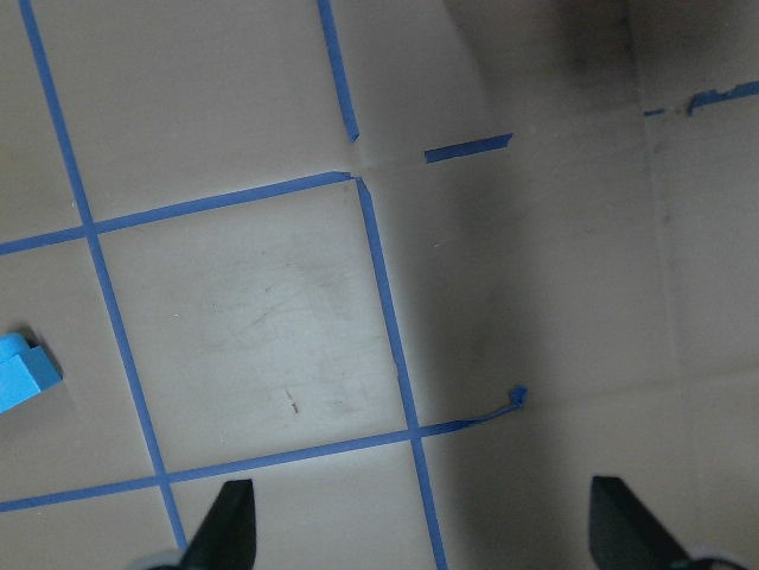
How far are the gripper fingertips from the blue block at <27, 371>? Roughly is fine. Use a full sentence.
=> The blue block at <27, 371> lies roughly 44 cm from the fingertips.
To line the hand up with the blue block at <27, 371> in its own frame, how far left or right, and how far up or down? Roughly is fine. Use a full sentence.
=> The alignment correction needed for the blue block at <27, 371> in the gripper frame is 31 cm left and 5 cm down.
